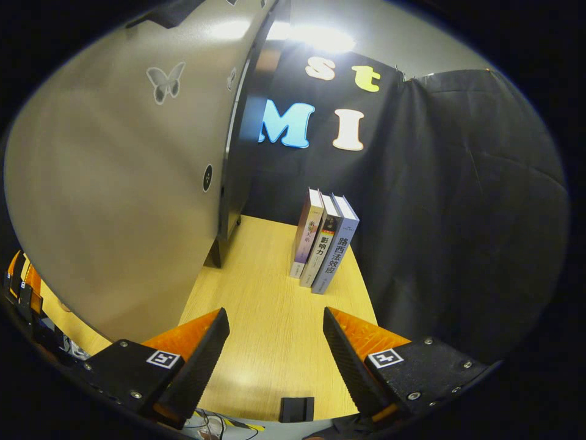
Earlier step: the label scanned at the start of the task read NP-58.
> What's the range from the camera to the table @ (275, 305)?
40.2 centimeters.
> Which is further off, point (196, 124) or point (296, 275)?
Point (296, 275).
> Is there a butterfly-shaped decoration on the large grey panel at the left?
Yes, there is a butterfly-shaped decoration on it.
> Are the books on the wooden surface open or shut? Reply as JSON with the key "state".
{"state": "shut"}
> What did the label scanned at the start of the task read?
It read NP-58.
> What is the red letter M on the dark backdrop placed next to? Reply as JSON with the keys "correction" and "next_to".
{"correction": "The letter M is blue, not red.", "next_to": "a pale letter I"}
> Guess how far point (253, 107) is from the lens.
38.7 centimeters.
